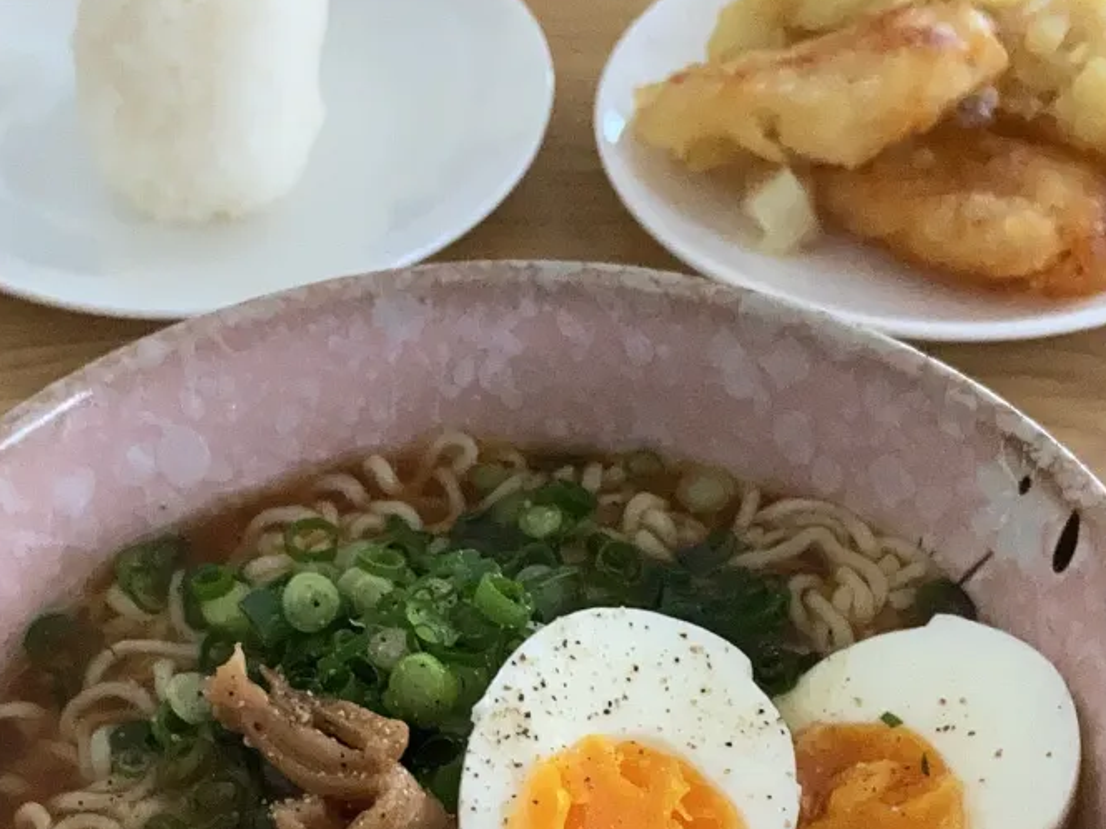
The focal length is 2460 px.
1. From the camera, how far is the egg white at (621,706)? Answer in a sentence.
Along the camera's viewing axis, the egg white at (621,706) is 33.3 centimeters out.
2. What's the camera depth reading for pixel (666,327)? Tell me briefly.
The camera is separated from pixel (666,327) by 34.4 centimeters.
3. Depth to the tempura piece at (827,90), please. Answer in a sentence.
The camera's distance to the tempura piece at (827,90) comes out to 40.2 centimeters.
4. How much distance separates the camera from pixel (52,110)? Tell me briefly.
Along the camera's viewing axis, pixel (52,110) is 45.1 centimeters out.
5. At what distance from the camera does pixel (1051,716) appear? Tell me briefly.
From the lens, pixel (1051,716) is about 32.1 centimeters away.
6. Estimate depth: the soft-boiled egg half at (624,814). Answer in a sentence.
From the viewpoint of this photo, the soft-boiled egg half at (624,814) is 32.3 centimeters away.
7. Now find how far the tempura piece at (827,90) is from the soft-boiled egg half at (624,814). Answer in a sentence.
A straight line from the soft-boiled egg half at (624,814) to the tempura piece at (827,90) would be 14.5 centimeters long.
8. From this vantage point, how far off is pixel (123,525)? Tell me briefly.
The camera sees pixel (123,525) at a depth of 35.4 centimeters.
